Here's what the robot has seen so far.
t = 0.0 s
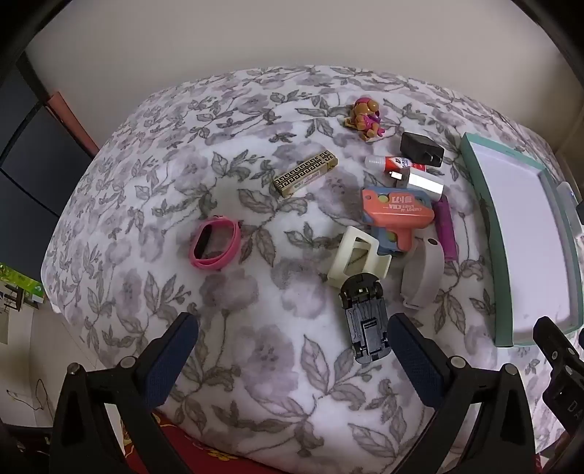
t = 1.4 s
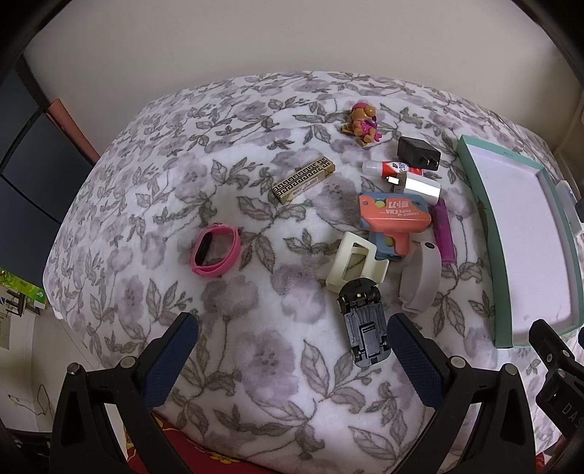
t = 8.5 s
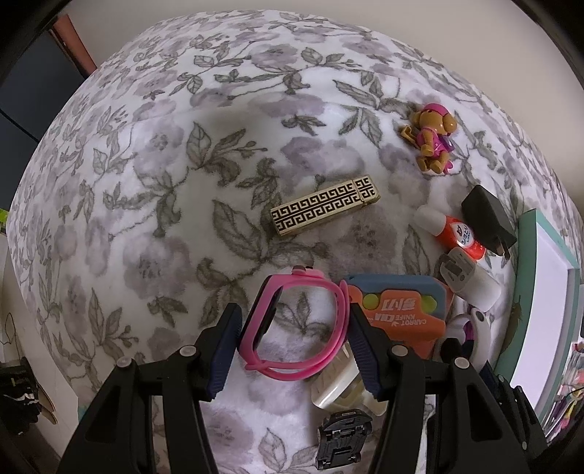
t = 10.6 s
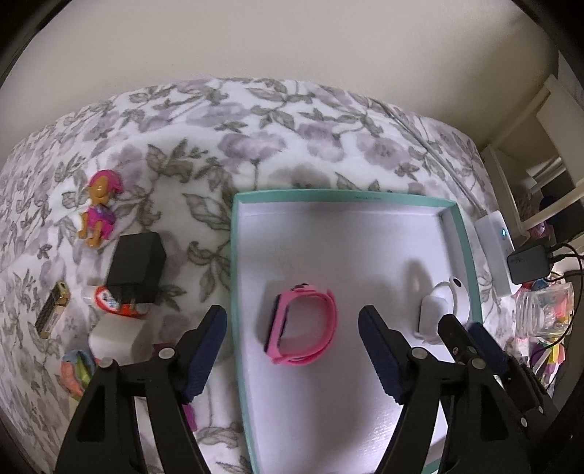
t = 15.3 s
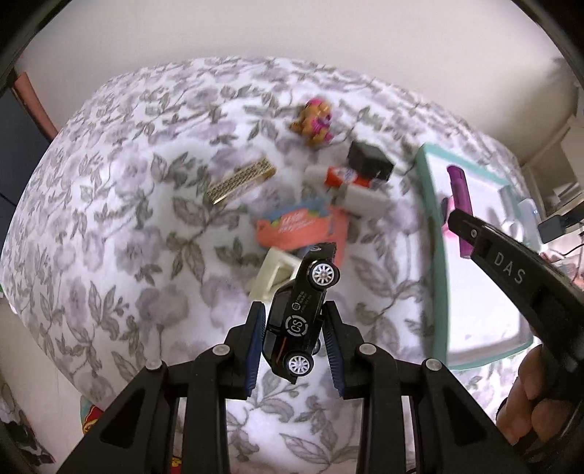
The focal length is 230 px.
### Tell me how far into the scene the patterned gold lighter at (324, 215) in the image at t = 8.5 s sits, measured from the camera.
5.8 inches

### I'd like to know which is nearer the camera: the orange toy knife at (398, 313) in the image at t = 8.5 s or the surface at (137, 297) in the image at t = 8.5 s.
the orange toy knife at (398, 313) in the image at t = 8.5 s

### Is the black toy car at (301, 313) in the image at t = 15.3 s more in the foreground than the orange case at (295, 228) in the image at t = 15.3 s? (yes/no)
yes

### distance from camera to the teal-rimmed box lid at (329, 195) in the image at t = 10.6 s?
7.1 inches

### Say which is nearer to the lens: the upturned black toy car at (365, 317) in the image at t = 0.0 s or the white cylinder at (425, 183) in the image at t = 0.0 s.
the upturned black toy car

